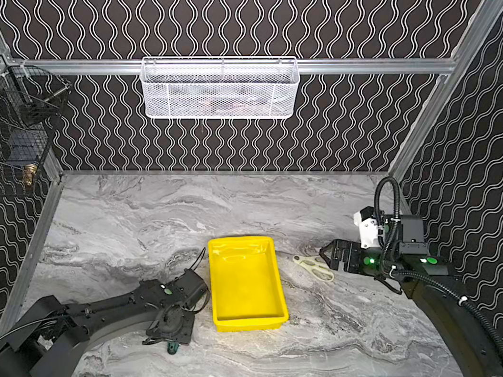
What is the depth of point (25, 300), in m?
0.943
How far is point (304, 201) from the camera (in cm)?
115.5
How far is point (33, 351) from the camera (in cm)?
47.0
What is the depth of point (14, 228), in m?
1.021
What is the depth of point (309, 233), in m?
1.081
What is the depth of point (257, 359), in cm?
84.7
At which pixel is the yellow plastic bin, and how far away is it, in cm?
(247, 289), 94.0 cm
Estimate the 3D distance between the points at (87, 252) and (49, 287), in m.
0.138
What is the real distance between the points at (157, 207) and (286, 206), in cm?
41.5
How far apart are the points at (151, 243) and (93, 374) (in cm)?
37.7
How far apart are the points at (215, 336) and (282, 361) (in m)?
0.169
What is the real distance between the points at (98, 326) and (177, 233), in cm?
59.7
